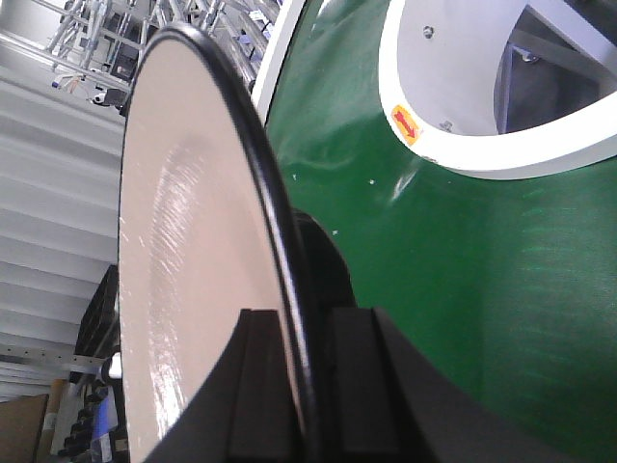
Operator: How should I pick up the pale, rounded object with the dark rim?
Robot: Gently, by its edges.
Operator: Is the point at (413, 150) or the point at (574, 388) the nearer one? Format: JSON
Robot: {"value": "point at (574, 388)"}
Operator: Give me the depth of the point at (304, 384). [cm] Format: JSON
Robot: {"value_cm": 8.7}
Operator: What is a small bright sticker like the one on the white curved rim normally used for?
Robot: It is normally used to label or mark something.
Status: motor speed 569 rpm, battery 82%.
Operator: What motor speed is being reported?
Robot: The reported motor speed is 569 rpm.
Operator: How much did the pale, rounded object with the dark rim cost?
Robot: Can't tell from the photo.
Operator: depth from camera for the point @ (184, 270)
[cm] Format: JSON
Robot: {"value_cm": 22.0}
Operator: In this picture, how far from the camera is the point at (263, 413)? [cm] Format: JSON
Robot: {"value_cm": 8.1}
